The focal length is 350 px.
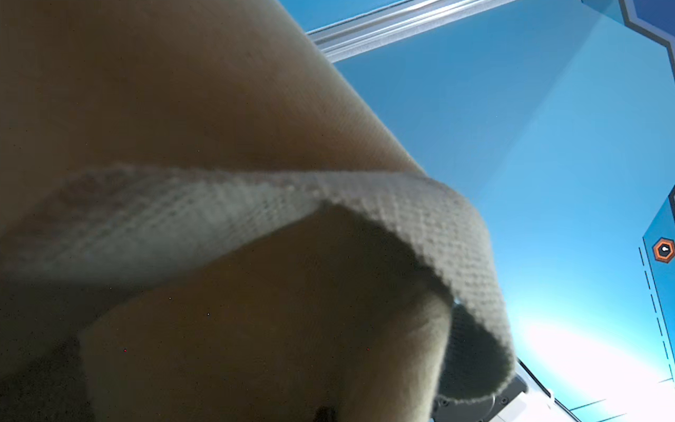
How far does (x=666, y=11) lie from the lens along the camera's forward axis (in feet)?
2.139

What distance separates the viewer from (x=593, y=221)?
0.659 meters

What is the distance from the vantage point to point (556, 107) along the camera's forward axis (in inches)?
26.05

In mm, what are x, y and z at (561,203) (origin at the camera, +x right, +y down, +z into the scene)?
(427, -13, 662)

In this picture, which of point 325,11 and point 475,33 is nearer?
point 325,11

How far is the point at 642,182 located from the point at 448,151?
1.213ft

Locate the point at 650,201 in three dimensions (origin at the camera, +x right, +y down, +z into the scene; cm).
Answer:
(59.2, -1.6, 65.4)

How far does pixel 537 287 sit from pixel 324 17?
60.5cm

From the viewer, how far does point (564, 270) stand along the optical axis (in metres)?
0.662

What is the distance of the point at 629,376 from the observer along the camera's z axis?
655mm

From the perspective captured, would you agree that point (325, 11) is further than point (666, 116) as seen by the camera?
No

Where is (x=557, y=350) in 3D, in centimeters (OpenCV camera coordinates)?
(42.5, 25.3, 66.2)

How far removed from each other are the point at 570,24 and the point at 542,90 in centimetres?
12.3

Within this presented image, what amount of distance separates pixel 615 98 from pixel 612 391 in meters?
0.525

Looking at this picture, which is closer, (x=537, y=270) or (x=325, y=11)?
(x=325, y=11)

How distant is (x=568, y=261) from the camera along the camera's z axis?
26.03 inches

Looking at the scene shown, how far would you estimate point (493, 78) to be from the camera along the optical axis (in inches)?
26.26

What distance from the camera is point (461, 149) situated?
0.671 meters

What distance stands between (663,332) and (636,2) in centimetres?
58.2

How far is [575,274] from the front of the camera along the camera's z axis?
0.661 metres

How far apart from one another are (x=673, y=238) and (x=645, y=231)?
0.179ft
